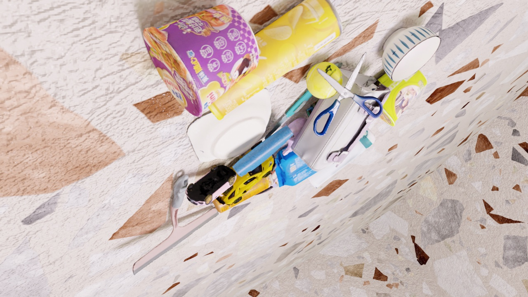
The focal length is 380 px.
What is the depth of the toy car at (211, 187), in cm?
76.2
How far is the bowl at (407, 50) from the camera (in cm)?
76.1
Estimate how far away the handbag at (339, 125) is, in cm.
78.5
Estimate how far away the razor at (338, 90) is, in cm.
79.2
